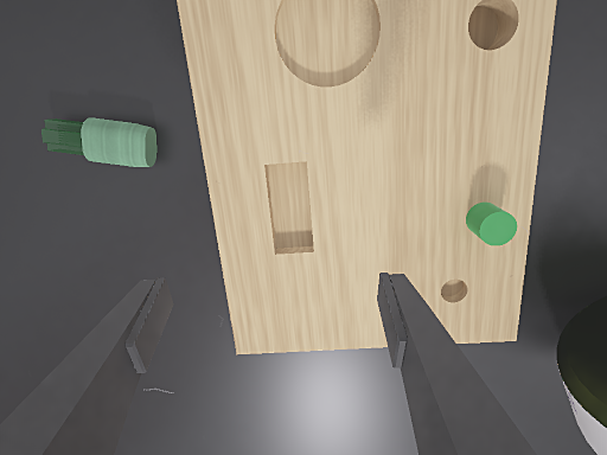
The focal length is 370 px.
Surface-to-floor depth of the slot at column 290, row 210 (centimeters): 0.6 cm
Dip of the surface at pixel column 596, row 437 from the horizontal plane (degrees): 83 degrees
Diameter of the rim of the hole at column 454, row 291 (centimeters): 1.0 cm
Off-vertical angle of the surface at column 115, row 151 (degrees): 86 degrees
